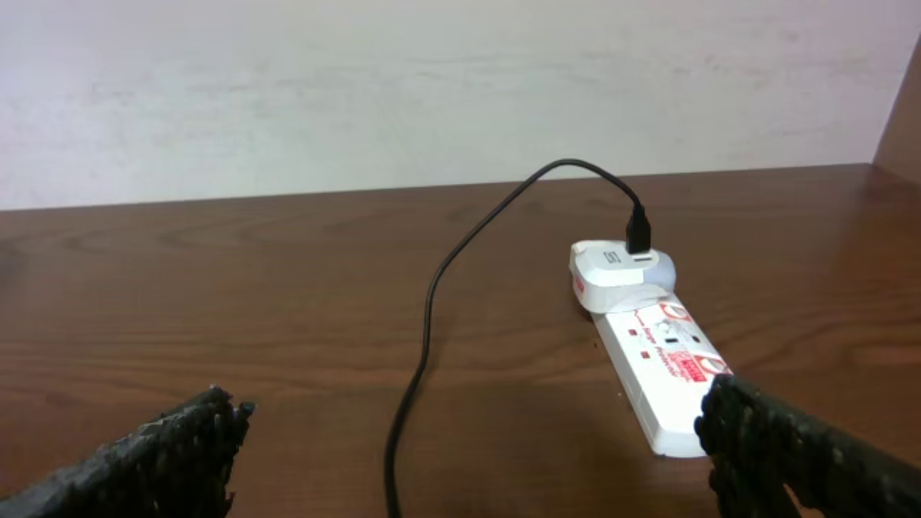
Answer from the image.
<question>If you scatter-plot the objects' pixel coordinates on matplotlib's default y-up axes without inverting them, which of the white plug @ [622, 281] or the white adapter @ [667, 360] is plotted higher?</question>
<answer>the white adapter</answer>
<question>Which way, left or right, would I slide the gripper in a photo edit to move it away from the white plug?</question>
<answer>left</answer>
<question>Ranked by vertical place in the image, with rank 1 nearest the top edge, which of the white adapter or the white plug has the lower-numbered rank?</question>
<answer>the white plug</answer>
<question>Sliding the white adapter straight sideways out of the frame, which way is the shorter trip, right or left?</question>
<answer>right</answer>
